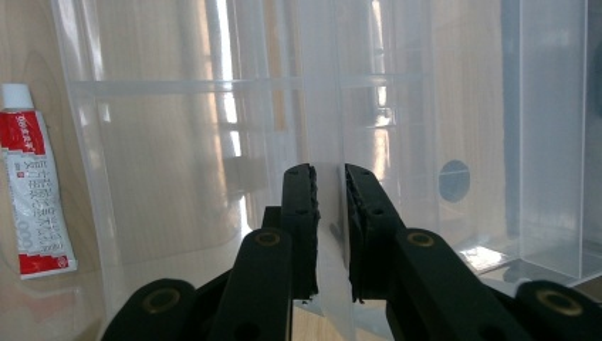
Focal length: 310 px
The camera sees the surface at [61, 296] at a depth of 23cm.
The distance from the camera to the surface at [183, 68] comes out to 24cm.
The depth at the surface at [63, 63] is 22cm.
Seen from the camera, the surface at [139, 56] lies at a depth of 23cm.
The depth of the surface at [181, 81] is 24cm.
